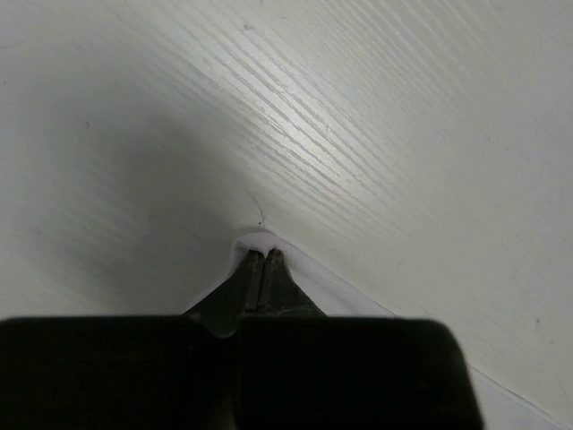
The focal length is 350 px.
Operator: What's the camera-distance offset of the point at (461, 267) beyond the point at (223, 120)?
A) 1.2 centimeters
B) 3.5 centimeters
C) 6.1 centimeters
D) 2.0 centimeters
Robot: B
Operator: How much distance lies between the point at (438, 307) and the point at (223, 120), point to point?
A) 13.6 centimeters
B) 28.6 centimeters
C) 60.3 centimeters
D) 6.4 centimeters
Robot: A
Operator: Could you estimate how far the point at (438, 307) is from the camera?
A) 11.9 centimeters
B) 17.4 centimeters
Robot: B
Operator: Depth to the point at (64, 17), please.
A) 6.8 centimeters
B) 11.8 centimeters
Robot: B
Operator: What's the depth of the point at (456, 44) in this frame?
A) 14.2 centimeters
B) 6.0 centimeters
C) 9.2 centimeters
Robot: A
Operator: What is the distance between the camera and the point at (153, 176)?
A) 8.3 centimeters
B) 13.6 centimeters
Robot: B
